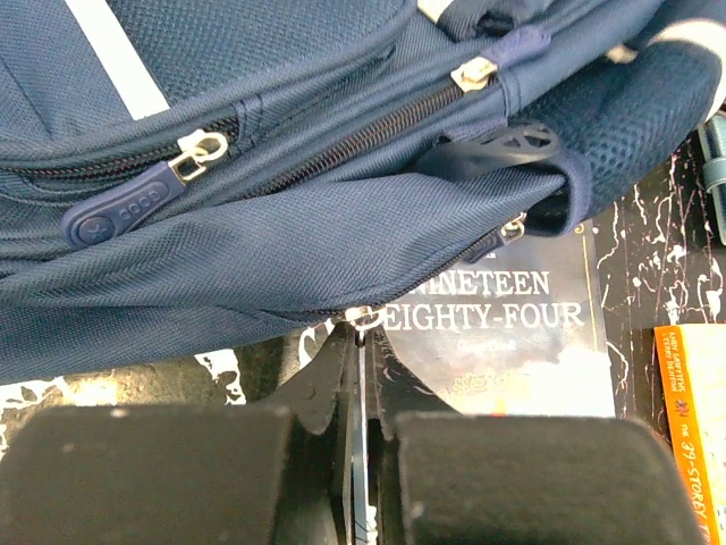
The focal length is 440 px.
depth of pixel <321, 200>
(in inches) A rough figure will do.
5

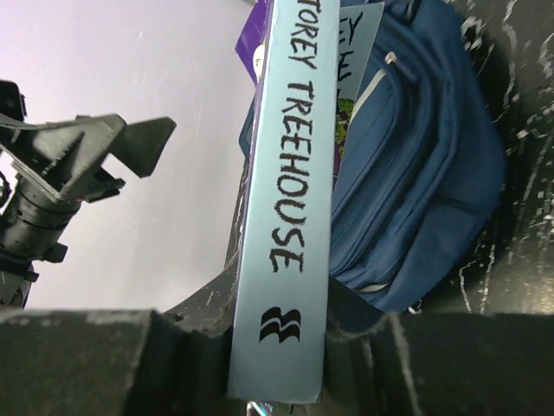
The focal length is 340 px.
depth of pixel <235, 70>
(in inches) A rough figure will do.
32

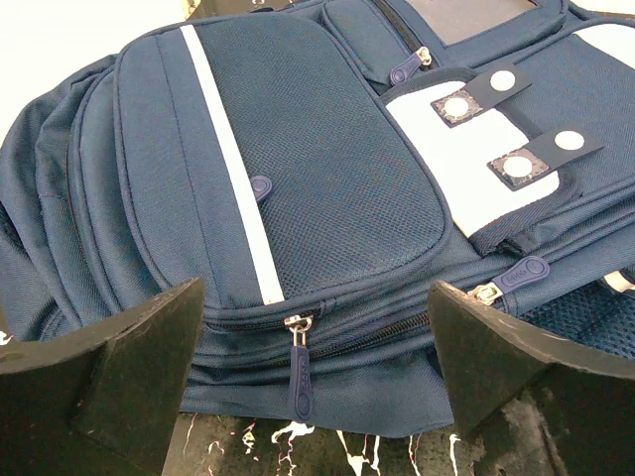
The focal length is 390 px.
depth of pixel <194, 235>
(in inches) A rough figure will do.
8

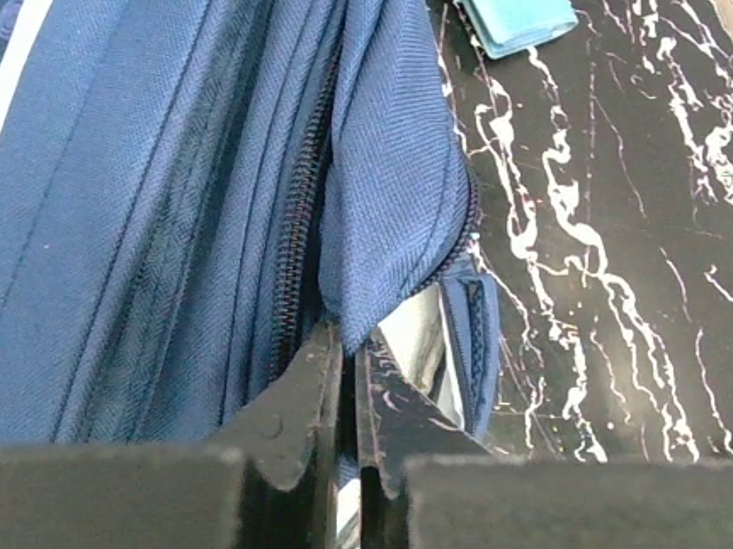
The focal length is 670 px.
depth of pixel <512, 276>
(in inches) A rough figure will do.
16

